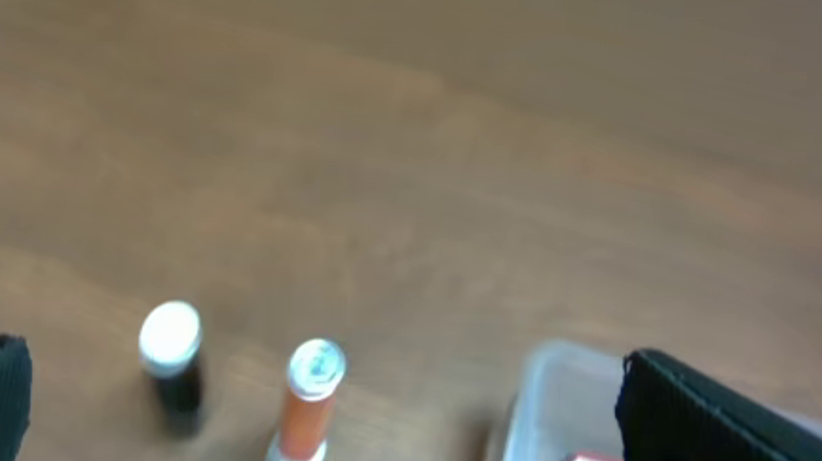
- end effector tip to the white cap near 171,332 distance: 25.9 centimeters
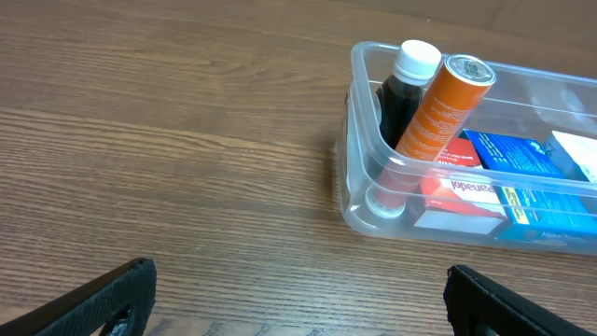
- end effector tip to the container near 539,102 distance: 30.2 centimeters
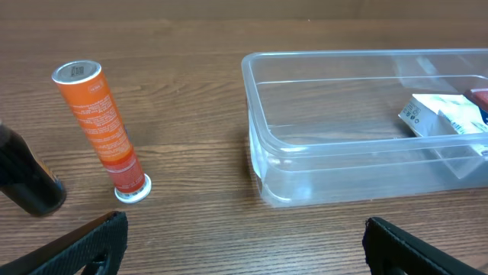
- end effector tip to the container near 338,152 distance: 11.2 centimeters
